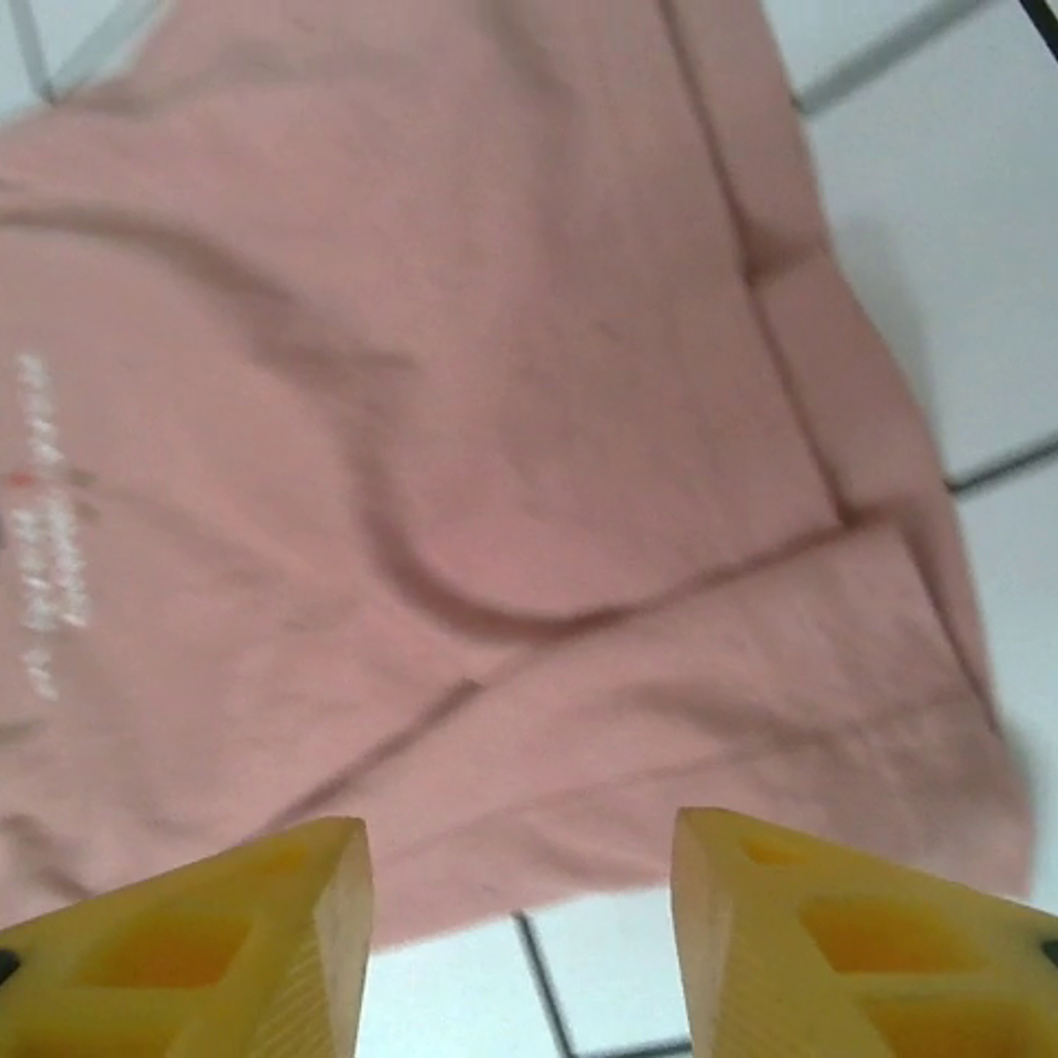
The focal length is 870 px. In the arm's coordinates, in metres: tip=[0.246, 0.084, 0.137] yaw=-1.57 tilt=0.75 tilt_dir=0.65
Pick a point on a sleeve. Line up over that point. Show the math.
Sleeve: pixel (832, 706)
Spot straight below the gripper: (788, 734)
Error right in the image ≈ 0.010 m
Error up in the image ≈ 0.007 m
Image right, in the arm's axes = (cos(yaw), sin(yaw)) = (cos(-1.57), sin(-1.57)) = (0.001, -1.000)
Image up, in the arm's axes = (-sin(yaw), cos(yaw)) = (1.000, 0.001)
Move = error right · image right + error up · image up = 0.010 · (0.001, -1.000) + 0.007 · (1.000, 0.001) = (0.007, -0.010) m
Goal = tip + move = (0.246, 0.084) + (0.007, -0.010) = (0.253, 0.074) m
Distance to move = √(0.007² + (-0.010)²) = 0.012 m
Lined up to begin with (within 0.02 m)? 0.012 < 0.02, so yes
